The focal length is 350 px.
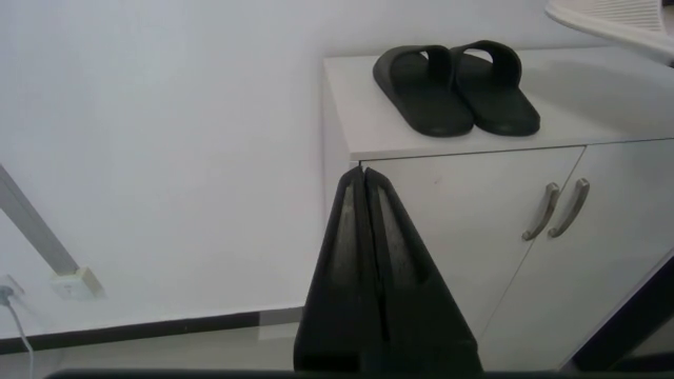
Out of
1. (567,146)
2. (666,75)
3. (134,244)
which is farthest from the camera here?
(134,244)

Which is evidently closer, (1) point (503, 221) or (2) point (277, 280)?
(1) point (503, 221)

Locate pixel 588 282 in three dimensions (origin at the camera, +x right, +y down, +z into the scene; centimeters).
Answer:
(36.6, 13.0, 49.1)

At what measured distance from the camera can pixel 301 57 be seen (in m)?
0.490

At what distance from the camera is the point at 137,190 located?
0.583 meters

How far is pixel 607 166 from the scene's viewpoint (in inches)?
13.46

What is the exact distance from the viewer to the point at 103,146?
52.9cm

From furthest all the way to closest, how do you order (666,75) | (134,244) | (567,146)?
(134,244), (666,75), (567,146)

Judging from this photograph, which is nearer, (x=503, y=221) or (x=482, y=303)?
(x=503, y=221)

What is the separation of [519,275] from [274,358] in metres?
0.611

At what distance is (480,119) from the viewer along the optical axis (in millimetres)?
311

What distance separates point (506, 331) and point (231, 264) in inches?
21.00

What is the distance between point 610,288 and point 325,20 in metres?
0.574

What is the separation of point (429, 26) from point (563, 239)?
33.6 cm

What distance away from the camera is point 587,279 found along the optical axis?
0.483 m

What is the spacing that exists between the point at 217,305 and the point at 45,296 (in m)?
0.345

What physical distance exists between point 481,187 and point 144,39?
1.493 feet

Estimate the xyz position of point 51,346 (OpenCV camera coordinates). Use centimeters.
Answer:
(-67.6, 36.8, 81.2)

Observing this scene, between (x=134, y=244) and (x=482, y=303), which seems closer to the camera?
(x=482, y=303)

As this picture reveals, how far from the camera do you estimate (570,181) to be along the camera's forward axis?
0.347 m

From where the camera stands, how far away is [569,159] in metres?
0.327

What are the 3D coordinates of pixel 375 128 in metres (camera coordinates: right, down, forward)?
(0.036, -0.057, 0.307)

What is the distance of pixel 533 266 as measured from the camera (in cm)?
44.0
